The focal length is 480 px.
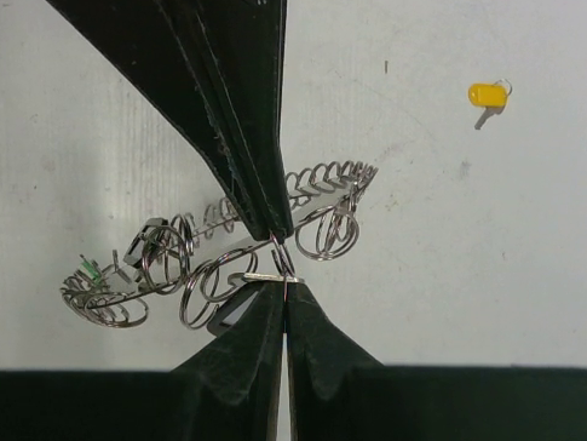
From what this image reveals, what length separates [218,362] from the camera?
8.2cm

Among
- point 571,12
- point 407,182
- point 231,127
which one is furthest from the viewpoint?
point 571,12

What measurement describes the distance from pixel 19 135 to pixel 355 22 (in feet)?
0.94

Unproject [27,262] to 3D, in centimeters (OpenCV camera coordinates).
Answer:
(-17.5, 2.7, 31.1)

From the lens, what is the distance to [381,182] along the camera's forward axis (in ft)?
1.42

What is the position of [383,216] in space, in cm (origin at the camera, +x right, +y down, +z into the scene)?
(8.1, -0.4, 43.2)

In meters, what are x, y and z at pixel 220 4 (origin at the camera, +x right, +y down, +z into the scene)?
(-0.013, -0.040, 0.089)

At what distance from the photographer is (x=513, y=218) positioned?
50.3 cm

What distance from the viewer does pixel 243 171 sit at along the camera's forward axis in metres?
0.12

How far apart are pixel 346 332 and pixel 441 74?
0.27 m

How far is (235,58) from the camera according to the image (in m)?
0.10

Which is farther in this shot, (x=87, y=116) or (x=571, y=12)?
(x=571, y=12)

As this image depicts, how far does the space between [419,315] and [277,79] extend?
1.251ft

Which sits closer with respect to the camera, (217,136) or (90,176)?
(217,136)

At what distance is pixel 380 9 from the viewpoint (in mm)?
439

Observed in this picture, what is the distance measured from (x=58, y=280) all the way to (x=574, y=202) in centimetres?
53.6

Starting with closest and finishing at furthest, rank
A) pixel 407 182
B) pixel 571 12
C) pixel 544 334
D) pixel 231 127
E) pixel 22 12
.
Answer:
1. pixel 231 127
2. pixel 22 12
3. pixel 407 182
4. pixel 544 334
5. pixel 571 12

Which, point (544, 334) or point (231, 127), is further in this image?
point (544, 334)

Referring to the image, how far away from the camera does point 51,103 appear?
321 mm

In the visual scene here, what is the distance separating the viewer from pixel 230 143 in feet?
0.37

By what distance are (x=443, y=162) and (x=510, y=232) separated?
0.11m

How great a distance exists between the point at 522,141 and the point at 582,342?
9.67 inches

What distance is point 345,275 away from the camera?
0.41m
